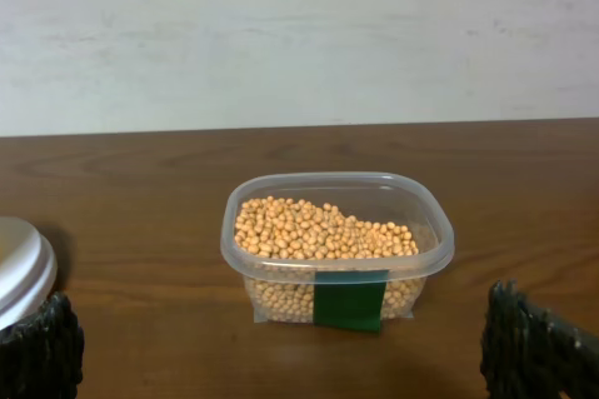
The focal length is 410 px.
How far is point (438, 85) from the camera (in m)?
0.58
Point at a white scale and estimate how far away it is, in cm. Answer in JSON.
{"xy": [6, 294], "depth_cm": 28.4}
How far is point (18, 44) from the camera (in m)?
0.54
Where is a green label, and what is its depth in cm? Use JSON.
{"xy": [348, 299], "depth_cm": 26.6}
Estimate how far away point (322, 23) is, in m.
0.53
